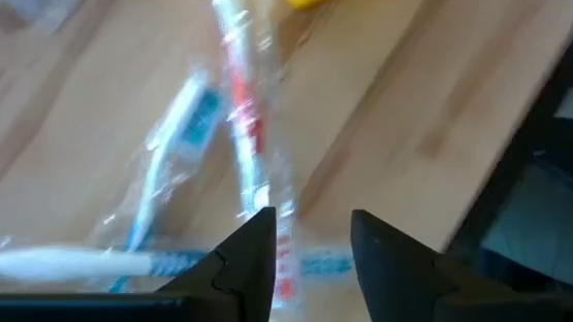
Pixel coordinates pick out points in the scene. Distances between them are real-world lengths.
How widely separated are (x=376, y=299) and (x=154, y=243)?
120mm

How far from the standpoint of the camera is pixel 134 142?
160mm

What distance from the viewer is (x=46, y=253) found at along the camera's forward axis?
0.136 meters

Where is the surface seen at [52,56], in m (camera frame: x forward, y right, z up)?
(0.150, -0.106, 0.047)

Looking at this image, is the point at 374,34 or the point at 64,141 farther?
the point at 374,34

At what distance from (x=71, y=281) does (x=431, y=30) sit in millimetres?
222

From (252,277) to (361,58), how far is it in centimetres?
14.8

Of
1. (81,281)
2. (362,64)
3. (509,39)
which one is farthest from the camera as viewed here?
(509,39)

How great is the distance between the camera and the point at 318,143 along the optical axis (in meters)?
0.181

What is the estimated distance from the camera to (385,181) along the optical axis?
0.191 meters

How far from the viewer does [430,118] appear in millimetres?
195

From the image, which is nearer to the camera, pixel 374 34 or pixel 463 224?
pixel 374 34

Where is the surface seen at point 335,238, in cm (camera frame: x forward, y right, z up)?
(18.6, 2.7, -4.3)

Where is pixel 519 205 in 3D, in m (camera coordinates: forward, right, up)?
(0.213, 0.149, -0.029)

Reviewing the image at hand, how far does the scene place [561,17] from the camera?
21.0 cm

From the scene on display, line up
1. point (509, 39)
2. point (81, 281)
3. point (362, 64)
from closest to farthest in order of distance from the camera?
1. point (81, 281)
2. point (362, 64)
3. point (509, 39)

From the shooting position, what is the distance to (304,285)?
0.183 meters

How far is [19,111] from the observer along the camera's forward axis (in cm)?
14.8

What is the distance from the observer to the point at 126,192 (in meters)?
0.160

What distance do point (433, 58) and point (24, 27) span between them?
8.08 inches

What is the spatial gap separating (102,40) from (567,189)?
0.944 feet

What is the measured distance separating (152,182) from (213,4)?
0.091 m

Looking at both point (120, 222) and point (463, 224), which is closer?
point (120, 222)
